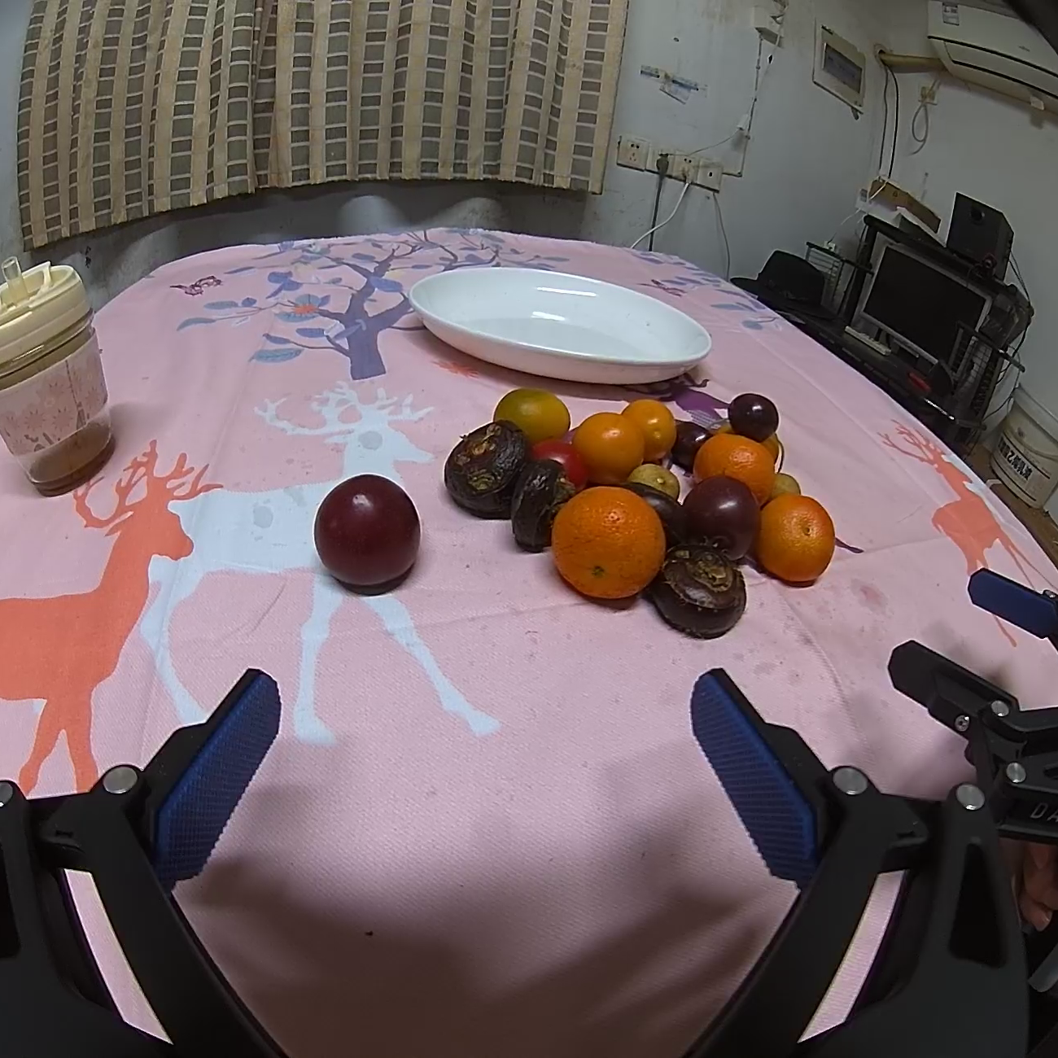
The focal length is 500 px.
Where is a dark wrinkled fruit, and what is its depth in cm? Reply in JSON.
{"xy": [483, 468], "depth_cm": 21.7}
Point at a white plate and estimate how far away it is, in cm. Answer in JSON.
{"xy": [555, 325], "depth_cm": 42.8}
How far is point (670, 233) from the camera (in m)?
1.149
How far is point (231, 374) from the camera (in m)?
0.315
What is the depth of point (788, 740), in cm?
7.4
